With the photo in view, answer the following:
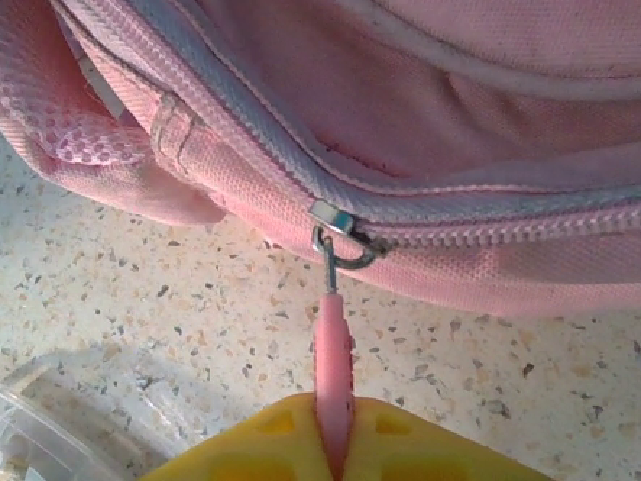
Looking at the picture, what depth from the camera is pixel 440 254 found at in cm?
8.8

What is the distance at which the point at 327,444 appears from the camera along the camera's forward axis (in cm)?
7.7

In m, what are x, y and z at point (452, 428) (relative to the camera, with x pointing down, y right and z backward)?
(0.047, 0.033, -0.142)

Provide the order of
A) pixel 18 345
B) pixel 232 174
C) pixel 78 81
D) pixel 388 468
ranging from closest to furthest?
pixel 388 468
pixel 232 174
pixel 78 81
pixel 18 345

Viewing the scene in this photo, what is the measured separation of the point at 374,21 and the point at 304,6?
0.049 ft

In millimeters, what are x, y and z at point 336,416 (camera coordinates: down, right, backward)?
(25, 2, -82)

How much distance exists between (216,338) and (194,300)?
0.013 meters

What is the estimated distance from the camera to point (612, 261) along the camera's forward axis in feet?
0.259

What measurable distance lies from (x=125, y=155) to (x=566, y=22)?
3.40 inches

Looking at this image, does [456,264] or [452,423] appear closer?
[456,264]

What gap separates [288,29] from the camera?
112mm

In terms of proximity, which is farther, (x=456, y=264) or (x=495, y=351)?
(x=495, y=351)

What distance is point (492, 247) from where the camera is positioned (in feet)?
0.271

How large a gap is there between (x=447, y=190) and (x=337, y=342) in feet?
0.091

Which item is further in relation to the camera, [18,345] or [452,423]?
[18,345]

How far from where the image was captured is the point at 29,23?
0.125 meters

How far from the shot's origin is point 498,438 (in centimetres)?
13.9

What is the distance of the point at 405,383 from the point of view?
147 mm

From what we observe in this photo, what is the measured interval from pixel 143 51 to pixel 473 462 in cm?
8.3

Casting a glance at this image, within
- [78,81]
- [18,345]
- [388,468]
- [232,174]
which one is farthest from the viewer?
[18,345]

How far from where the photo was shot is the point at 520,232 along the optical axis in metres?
0.080

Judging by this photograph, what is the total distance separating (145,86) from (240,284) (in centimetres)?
7.4

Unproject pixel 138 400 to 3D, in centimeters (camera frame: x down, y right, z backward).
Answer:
(4.7, -5.3, -16.8)
